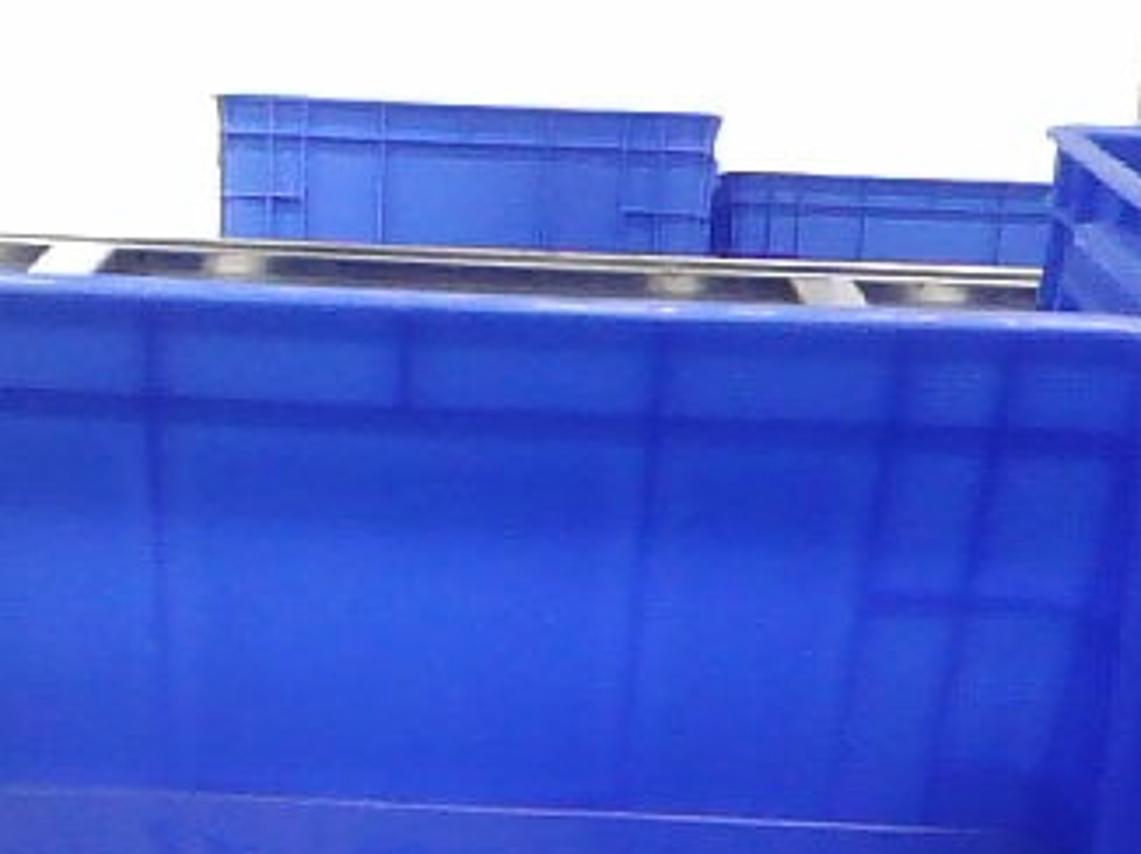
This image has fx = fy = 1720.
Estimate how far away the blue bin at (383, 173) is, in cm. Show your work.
True size ≈ 42.3 cm
Edges: (222, 165), (712, 186)
Size in pixels = √((712 − 222)² + (186 − 165)²) = 490 px
Depth = focal length × true size / size in pixels = 1720 × 42.3 / 490 = 148.5 cm
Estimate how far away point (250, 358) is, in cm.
46.8
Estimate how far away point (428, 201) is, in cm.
149.8
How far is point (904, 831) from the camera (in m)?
0.53
